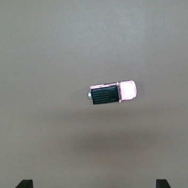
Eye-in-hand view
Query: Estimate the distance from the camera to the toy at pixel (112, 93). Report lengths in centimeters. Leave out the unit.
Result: 55.4
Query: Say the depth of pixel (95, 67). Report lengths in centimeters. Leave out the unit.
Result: 58.7
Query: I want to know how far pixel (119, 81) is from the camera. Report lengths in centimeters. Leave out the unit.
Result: 58.7
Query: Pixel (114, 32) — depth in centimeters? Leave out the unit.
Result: 56.7
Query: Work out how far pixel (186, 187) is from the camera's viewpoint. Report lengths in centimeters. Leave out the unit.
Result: 61.6
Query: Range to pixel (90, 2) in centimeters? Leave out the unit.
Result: 56.1
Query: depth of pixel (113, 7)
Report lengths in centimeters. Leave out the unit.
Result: 55.7
